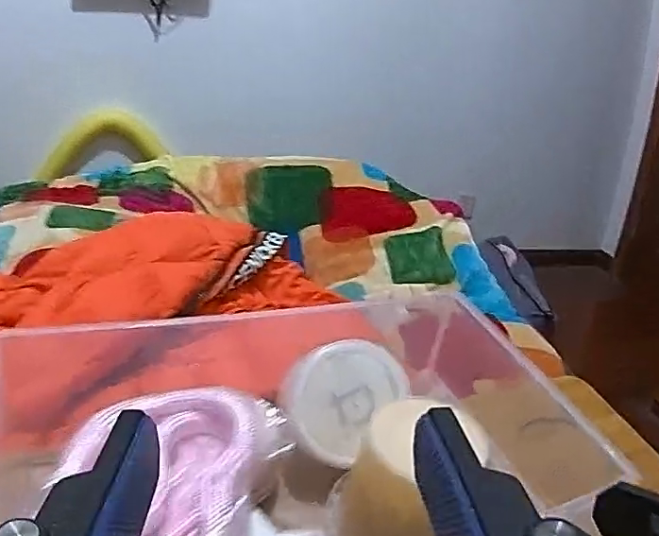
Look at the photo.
Say how much deeper the spot at pixel (570, 168) sits than the spot at pixel (254, 438). Give it in centimeters. 209 cm
Say how much deeper the spot at pixel (563, 85) sits than the spot at pixel (434, 452). Give it in centimeters. 200 cm
Say how much deeper the spot at pixel (455, 14) sits than the spot at pixel (28, 63). Give it in centimeters. 36 cm
Quick one: depth of the spot at pixel (219, 185) (centimeters)? 105 cm
The spot at pixel (254, 438) is how far from the spot at pixel (455, 14) (centimeters)? 195 cm
How far off is the spot at pixel (28, 63) from the spot at pixel (434, 452) (centimeters)? 178 cm
